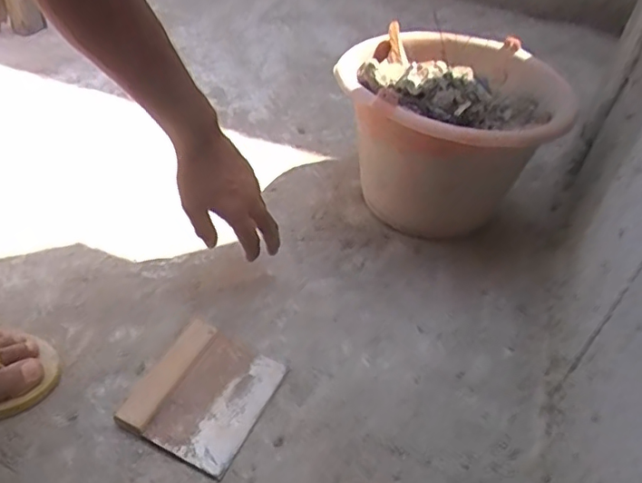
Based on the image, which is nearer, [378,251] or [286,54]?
[378,251]

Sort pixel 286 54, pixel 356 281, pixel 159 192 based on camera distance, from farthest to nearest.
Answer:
pixel 286 54 > pixel 159 192 > pixel 356 281

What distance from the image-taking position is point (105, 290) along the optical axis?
616 millimetres

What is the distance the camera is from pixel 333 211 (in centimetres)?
75.7

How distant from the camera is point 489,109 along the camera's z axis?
2.095 feet

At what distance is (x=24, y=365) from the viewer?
501 mm

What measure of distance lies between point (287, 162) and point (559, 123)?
38.3 centimetres

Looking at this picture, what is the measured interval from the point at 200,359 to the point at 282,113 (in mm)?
488

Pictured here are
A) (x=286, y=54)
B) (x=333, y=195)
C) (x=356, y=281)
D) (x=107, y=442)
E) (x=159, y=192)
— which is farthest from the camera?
(x=286, y=54)

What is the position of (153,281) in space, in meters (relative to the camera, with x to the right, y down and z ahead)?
(-0.188, 0.045, 0.630)

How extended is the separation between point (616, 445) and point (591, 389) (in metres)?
0.07

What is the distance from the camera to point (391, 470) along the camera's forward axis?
19.33 inches

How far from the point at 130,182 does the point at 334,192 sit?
379 mm

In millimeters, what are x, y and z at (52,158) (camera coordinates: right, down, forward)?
(-471, -145, 979)

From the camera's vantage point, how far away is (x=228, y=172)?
55.4 centimetres

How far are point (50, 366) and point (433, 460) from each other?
1.188ft

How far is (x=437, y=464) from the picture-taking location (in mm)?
496

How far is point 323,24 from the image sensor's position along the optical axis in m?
1.16

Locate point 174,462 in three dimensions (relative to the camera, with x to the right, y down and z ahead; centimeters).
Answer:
(-12.5, 18.9, 47.8)

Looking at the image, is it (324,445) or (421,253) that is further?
(421,253)

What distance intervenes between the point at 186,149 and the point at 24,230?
0.60m

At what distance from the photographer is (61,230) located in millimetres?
992

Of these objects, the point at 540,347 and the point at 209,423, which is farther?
the point at 540,347
